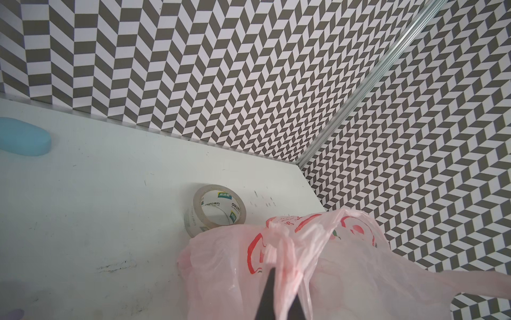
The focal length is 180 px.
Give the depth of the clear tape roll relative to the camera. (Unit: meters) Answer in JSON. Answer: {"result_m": 0.369}
